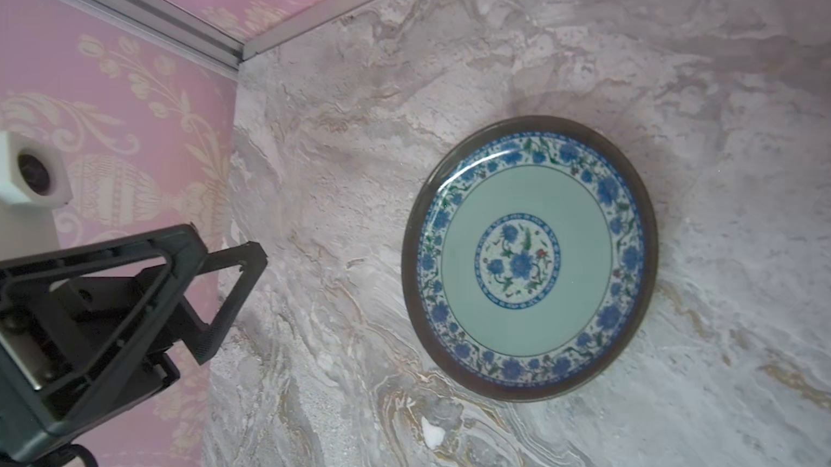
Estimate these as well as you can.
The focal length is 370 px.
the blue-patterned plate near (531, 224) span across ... 6 in.
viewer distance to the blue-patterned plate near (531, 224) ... 8 in.
